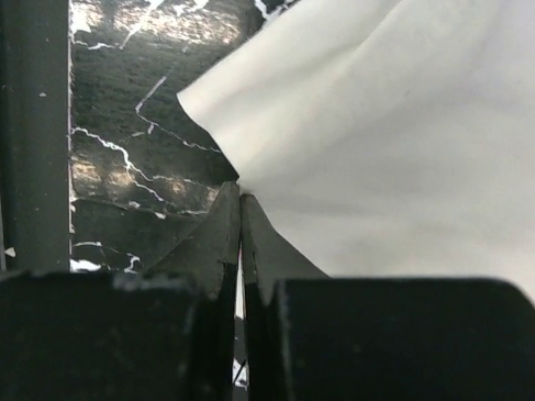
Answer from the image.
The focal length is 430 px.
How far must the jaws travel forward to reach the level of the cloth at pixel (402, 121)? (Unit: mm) Still 17 mm.
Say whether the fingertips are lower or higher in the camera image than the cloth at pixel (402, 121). The fingertips are lower in the camera image.
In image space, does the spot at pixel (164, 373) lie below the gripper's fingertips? Yes.
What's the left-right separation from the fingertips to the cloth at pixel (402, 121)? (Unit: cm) 5.5 cm right, approximately.
